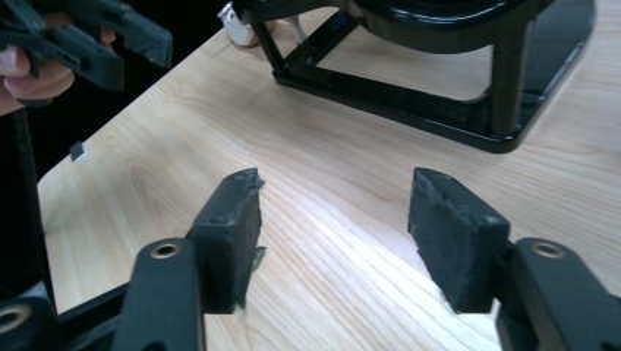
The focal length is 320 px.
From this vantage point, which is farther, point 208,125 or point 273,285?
point 208,125

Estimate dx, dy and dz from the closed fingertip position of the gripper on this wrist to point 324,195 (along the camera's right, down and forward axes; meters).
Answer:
(0.003, 0.009, 0.139)

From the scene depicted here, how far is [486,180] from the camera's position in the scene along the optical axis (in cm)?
20.8

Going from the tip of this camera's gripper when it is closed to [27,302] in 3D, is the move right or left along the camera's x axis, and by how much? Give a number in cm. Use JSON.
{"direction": "left", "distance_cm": 5.8}

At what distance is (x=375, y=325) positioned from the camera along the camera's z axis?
0.182 metres

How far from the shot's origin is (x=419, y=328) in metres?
0.172

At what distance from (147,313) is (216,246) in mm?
20

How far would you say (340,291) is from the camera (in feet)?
0.660

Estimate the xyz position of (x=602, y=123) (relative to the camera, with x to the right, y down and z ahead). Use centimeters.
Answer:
(18.7, -3.3, 20.1)

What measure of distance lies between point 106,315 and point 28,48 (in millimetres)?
203

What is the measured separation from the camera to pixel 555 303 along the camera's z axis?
5.3 centimetres

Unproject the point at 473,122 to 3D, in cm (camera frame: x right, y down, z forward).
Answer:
(11.6, -3.8, 22.5)

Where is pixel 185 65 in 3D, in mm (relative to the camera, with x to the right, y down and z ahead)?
(-207, -183, 527)

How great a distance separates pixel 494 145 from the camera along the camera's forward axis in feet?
0.699

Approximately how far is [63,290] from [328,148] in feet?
0.948

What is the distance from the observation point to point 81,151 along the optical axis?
47.9cm

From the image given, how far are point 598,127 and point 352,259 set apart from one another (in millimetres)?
178

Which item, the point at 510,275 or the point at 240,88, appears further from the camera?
the point at 240,88

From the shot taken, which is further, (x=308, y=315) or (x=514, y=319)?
(x=308, y=315)

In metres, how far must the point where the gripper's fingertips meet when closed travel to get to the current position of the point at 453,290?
0.049

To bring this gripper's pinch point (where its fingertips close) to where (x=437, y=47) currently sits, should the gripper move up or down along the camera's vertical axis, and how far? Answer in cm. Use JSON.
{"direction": "up", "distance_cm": 7.3}

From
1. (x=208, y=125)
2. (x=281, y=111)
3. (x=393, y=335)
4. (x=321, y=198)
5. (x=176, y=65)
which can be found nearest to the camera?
(x=393, y=335)

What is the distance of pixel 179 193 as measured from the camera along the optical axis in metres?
0.325

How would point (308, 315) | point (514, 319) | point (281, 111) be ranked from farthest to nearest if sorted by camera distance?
point (281, 111)
point (308, 315)
point (514, 319)

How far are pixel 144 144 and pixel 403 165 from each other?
340 mm

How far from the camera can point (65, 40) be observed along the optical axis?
0.182 metres

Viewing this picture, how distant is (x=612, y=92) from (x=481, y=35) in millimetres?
132
